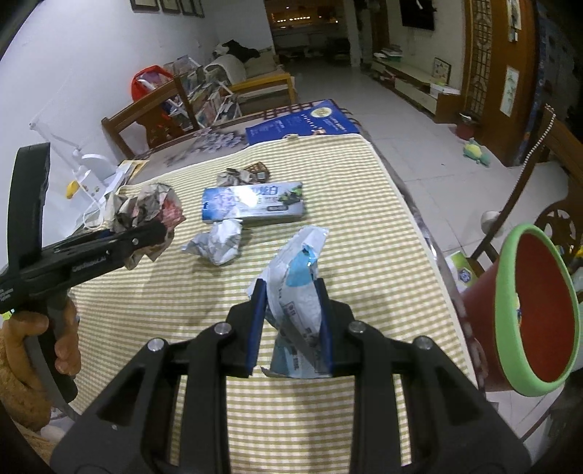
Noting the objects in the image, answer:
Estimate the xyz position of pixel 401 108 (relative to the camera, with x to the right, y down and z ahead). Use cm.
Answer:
(131.5, -141.4, 213.0)

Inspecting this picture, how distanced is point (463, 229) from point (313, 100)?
2.34m

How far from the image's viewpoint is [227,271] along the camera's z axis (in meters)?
0.31

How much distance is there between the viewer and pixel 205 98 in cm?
125.8

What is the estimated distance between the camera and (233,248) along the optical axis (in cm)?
30.0

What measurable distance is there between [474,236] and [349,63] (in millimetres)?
4424

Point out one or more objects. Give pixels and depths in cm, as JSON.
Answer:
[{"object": "white crumpled wrapper", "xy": [219, 243], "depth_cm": 28.0}, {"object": "blue box", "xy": [253, 202], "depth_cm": 31.0}, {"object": "small crumpled paper", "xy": [242, 175], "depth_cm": 34.5}]

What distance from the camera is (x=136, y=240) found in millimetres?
148

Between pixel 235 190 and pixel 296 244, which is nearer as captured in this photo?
pixel 296 244

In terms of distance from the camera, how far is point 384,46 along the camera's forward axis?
262.2 centimetres

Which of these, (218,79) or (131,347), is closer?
(131,347)

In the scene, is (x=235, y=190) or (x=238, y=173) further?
(x=238, y=173)

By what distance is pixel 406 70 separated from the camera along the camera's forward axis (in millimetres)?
2110

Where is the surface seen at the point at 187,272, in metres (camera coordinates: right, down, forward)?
(-0.157, 0.067, 0.316)

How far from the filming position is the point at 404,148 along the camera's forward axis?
163.1 centimetres

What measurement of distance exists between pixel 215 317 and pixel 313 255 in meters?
0.21

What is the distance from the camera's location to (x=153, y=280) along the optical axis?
316mm

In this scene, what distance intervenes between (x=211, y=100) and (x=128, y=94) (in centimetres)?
64.8
